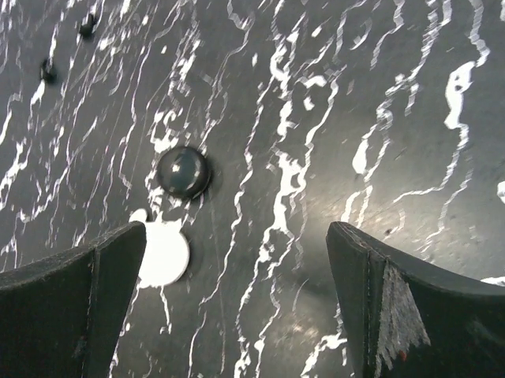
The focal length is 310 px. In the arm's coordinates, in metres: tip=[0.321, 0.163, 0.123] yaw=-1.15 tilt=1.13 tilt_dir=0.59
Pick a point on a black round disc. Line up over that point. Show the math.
Black round disc: pixel (183, 171)
Spot straight below the gripper: (284, 240)
Gap right in the picture ≈ -0.082 m
Gap up in the picture ≈ 0.060 m
Picture right, in the arm's axes = (cos(yaw), sin(yaw)) = (cos(-1.15), sin(-1.15)) = (0.408, -0.913)
Picture up, in the arm's axes = (-sin(yaw), cos(yaw)) = (0.913, 0.408)
Move = gap right * picture right + gap up * picture up = -0.082 * (0.408, -0.913) + 0.060 * (0.913, 0.408) = (0.021, 0.099) m
Target = tip + move = (0.321, 0.163) + (0.021, 0.099) = (0.342, 0.262) m
Length of the move = sqrt(0.021^2 + 0.099^2) = 0.101 m
Lined up already (within 0.02 m)? 0.101 >= 0.02, so no
